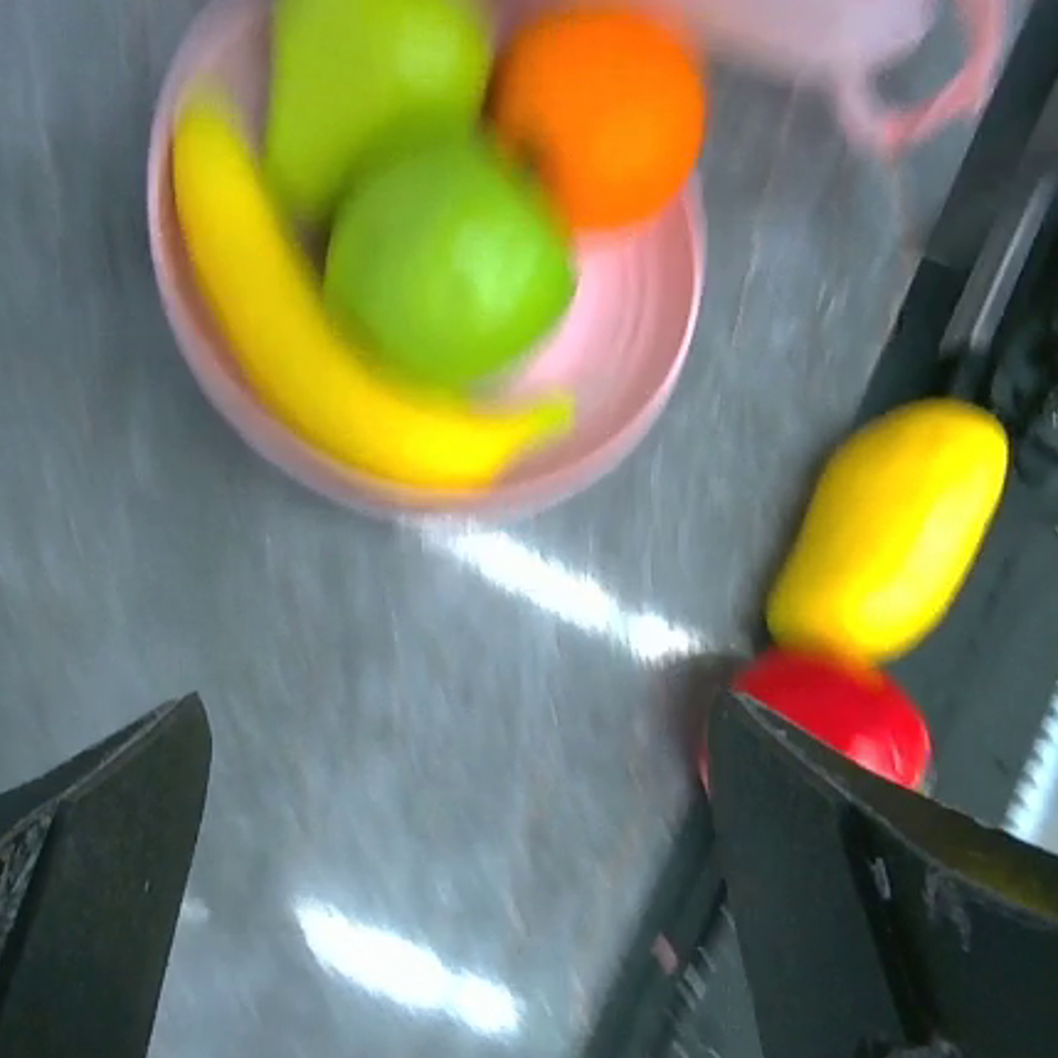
- Give an estimate of the distance between the yellow mango at 903,504 and the green apple at 371,75. In centimetres, please. Digits only.
= 24.2
- the yellow mango at 903,504, width
In centimetres, please. Digits only.
= 6.5
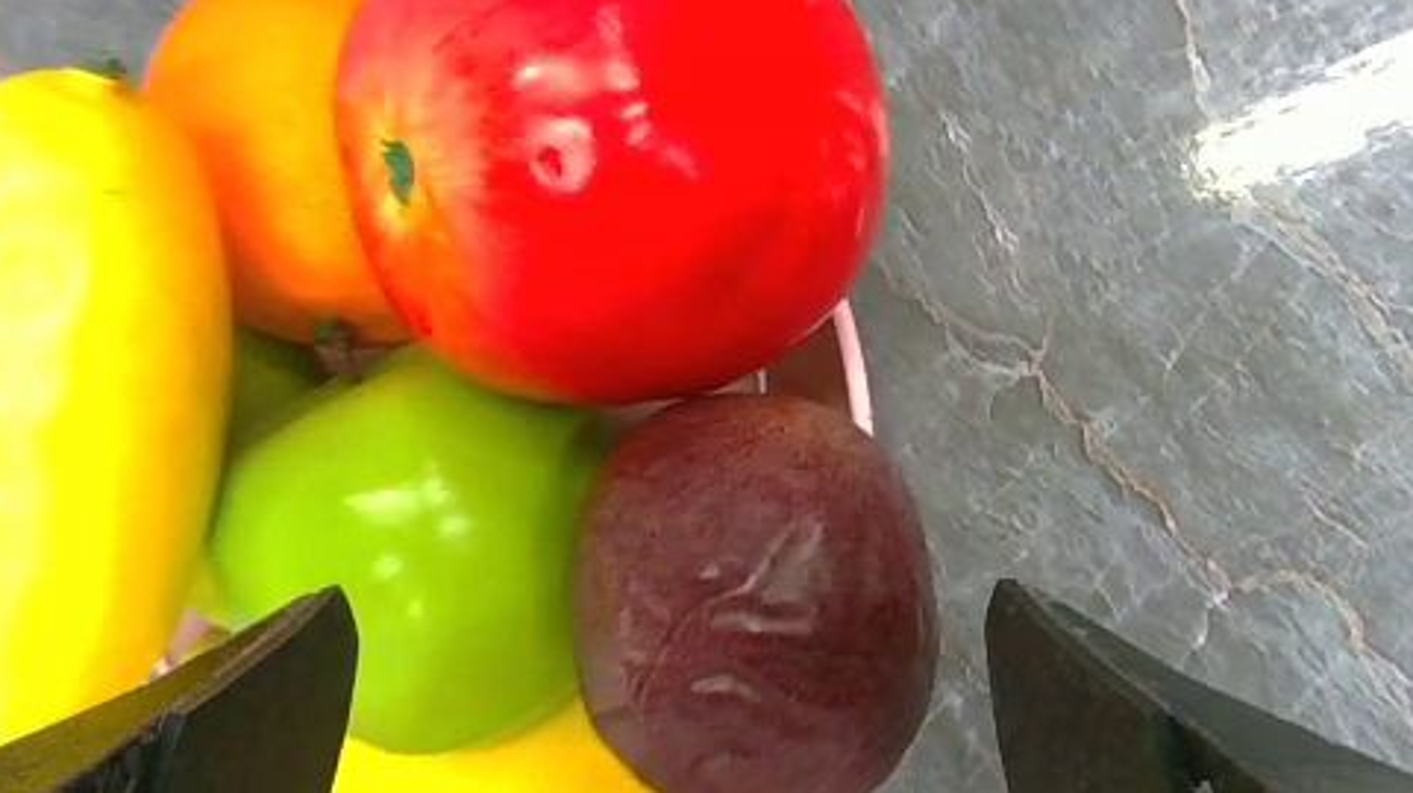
- Give an estimate of the distance between the red apple at 612,121 and the plum at 756,577. In centimetres, please. Digits only.
= 6.1
- the plum at 756,577, width
In centimetres, please. Digits only.
= 5.4
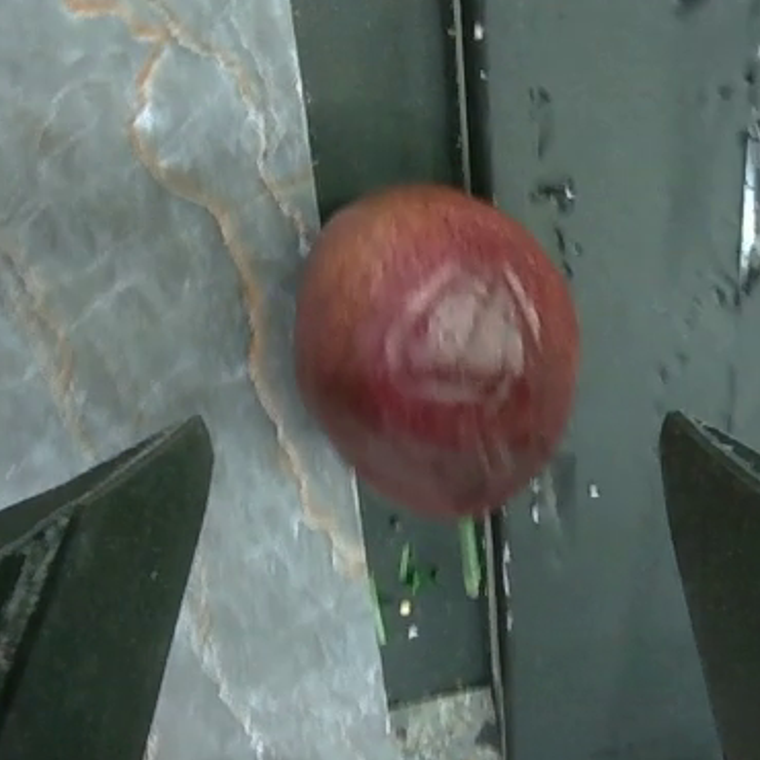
- the red fruit at 434,321, width
In centimetres, please. Digits only.
= 5.3
